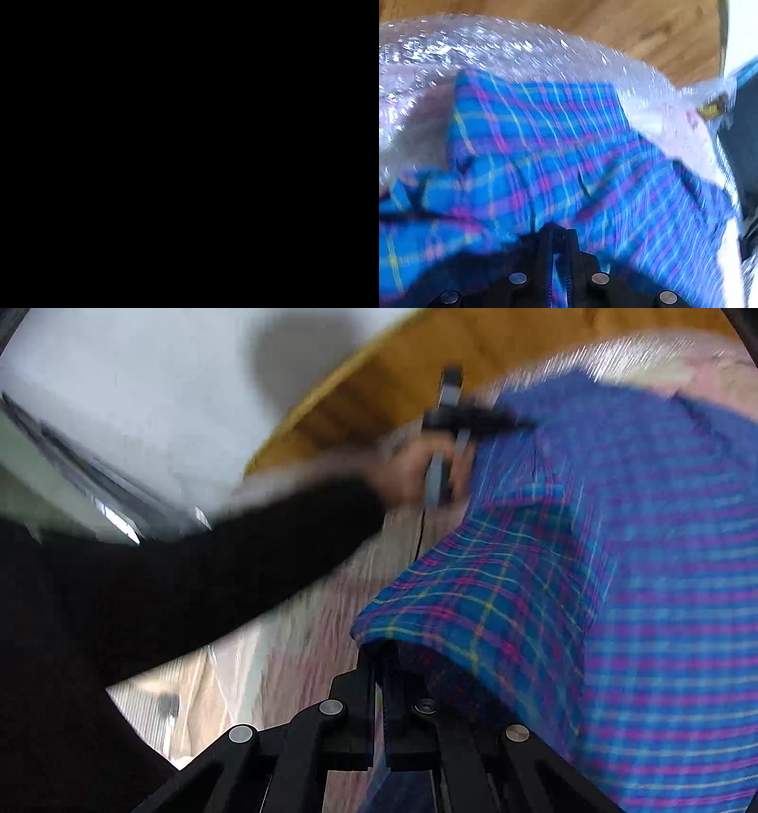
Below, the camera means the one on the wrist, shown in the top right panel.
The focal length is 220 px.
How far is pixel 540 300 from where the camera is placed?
67 mm

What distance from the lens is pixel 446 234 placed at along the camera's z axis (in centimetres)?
9.3

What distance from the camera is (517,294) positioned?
6.9cm

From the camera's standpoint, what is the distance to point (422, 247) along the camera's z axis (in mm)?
86
